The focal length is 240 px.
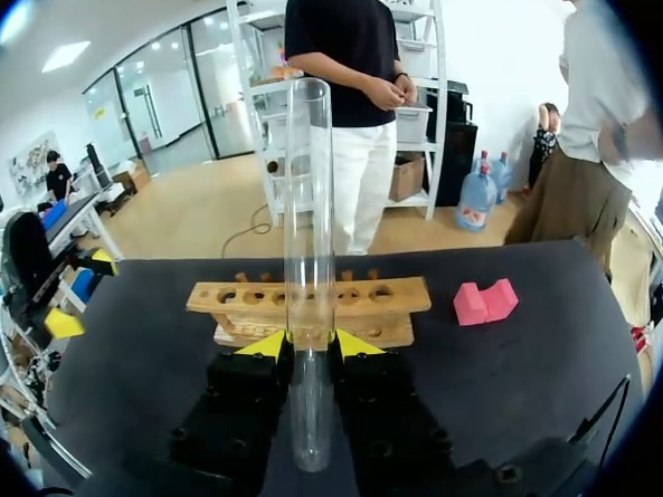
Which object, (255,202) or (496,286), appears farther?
(255,202)

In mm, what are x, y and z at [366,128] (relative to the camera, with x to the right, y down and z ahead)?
(128, -426, 762)

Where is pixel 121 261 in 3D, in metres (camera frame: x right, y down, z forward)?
(-0.480, 0.032, 0.382)

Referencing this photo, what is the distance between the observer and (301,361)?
92mm

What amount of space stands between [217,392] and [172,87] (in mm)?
4229

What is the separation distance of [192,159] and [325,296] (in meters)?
4.021

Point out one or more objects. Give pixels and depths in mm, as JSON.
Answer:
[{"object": "test tube", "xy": [308, 210], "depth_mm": 94}, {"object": "wooden rack", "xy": [388, 300], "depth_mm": 204}]

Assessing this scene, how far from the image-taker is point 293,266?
0.094 m

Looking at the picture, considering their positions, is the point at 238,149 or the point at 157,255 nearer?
the point at 157,255

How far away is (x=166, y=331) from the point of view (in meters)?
0.268

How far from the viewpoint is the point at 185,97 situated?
2.576 meters

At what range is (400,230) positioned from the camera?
159.1cm

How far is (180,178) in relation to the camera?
272.6cm

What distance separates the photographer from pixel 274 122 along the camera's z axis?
46.40 inches

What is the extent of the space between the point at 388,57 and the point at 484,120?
1474 mm

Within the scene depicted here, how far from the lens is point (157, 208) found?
2.176 m

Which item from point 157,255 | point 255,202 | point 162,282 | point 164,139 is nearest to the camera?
point 162,282

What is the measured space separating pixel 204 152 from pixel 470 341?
13.072 ft
